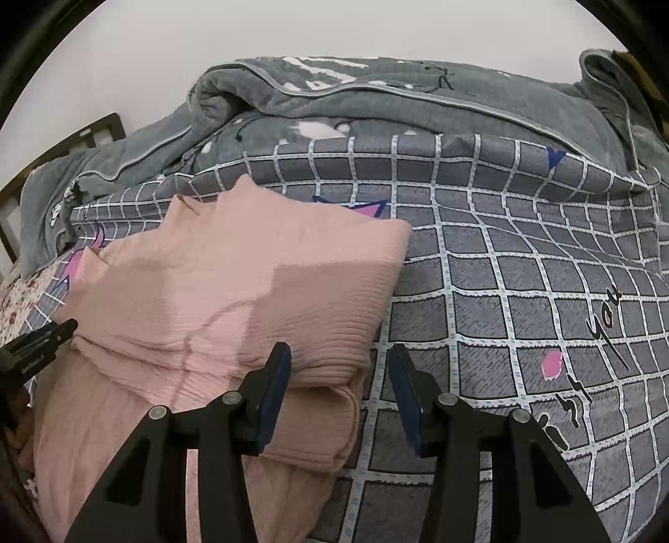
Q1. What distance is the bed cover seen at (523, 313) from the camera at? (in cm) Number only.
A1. 13.9

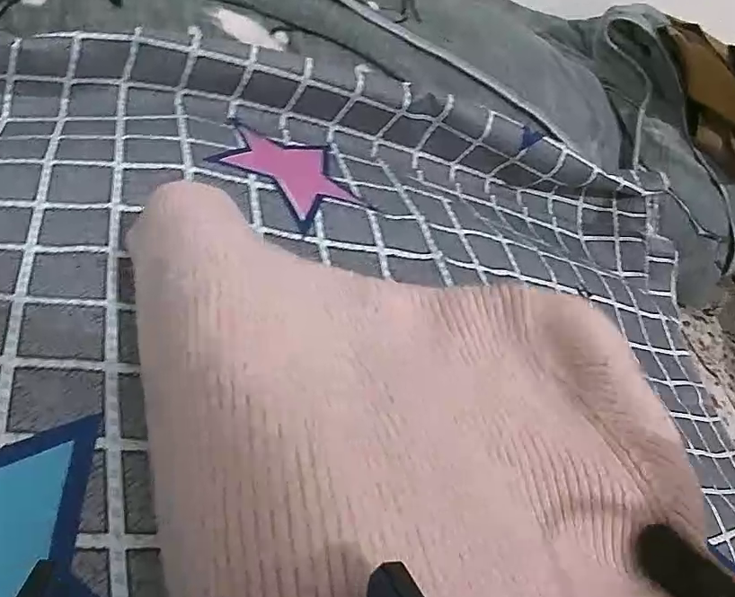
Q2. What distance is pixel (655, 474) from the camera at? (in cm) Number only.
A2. 18.7

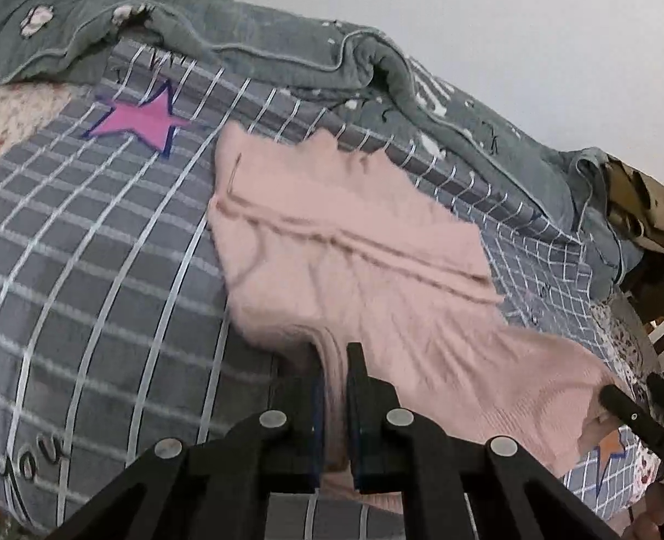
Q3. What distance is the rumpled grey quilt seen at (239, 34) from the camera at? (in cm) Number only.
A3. 43.0

